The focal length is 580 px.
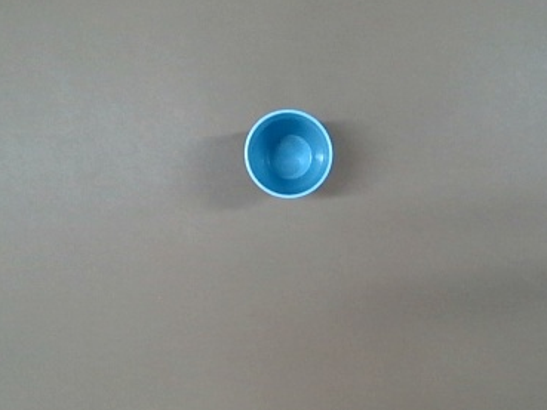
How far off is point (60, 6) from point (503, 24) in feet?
1.512

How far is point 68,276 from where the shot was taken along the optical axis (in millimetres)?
631

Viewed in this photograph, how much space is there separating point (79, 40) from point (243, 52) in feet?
0.567

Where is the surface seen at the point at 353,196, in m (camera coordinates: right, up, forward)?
(0.086, 0.009, 0.617)

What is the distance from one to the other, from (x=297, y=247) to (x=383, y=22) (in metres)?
0.252

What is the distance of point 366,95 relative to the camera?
61.2 centimetres

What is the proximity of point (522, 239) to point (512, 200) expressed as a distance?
0.044 metres

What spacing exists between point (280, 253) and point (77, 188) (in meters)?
0.230

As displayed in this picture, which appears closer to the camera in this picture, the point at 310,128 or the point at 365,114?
the point at 310,128

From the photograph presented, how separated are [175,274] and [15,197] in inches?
7.55

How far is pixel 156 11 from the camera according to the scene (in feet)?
2.015

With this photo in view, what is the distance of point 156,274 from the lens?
627mm

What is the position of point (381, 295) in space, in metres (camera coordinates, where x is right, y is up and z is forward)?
(0.118, -0.099, 0.621)

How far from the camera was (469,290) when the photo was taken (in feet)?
2.025

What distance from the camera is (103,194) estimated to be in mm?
625

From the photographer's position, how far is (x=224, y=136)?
618mm

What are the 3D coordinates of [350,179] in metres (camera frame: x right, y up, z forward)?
(0.082, 0.026, 0.616)

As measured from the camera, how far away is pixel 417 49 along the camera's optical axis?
60.8 cm

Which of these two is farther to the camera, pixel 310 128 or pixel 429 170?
pixel 429 170

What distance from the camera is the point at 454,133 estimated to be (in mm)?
610
